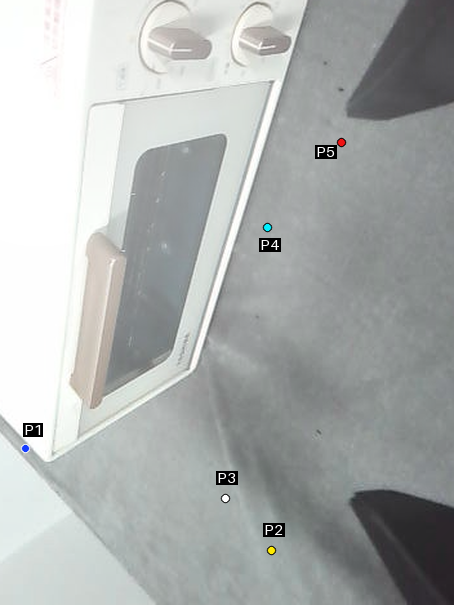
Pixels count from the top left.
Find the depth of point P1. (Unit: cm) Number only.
98.0
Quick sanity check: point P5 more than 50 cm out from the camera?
no
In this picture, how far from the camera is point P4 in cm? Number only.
49.8
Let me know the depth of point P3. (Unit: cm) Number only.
66.5
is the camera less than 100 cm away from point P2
yes
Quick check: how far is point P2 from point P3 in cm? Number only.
7.5
